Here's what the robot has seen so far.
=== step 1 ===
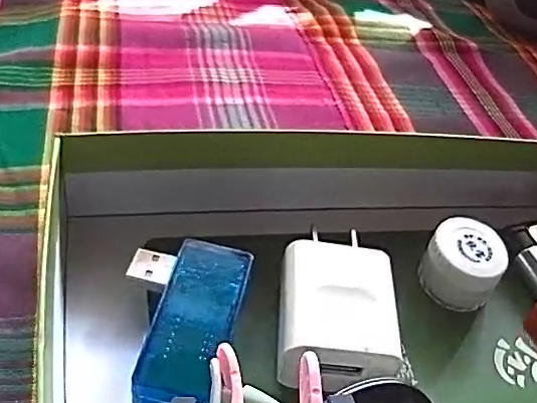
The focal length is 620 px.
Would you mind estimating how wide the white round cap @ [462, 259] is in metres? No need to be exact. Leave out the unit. 0.03
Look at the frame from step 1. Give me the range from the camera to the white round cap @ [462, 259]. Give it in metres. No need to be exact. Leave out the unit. 0.19
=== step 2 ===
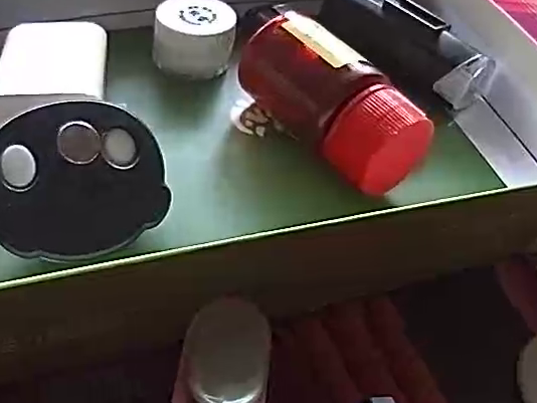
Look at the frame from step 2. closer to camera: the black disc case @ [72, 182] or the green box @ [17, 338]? green box
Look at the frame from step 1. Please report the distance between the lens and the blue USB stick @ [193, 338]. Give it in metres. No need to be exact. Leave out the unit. 0.16
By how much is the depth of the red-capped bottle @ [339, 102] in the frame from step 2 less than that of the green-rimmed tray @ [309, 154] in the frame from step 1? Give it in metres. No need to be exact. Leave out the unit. 0.04
